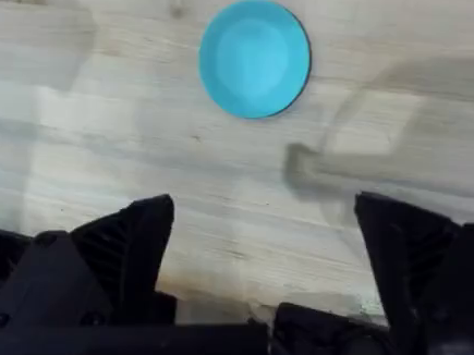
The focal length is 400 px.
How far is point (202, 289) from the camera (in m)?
0.473
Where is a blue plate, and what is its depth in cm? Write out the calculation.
Pixel: (255, 48)
Opposite edges: (199, 59), (310, 59)
Span in the image = 310 - 199 = 111 px
True span ≈ 11.4 cm
Distance from the camera = focal length × true span / span in the image = 400 × 11.4 / 111 = 41.1 cm
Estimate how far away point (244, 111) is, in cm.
41.0
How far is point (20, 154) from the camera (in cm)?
50.1
